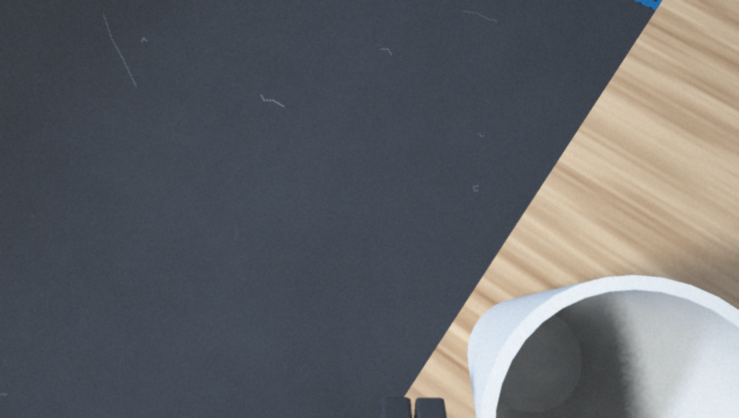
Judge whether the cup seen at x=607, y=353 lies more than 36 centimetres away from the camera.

no

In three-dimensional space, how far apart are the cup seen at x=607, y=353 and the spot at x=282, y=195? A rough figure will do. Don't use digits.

fourteen centimetres

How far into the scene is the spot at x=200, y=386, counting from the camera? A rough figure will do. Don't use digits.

nineteen centimetres

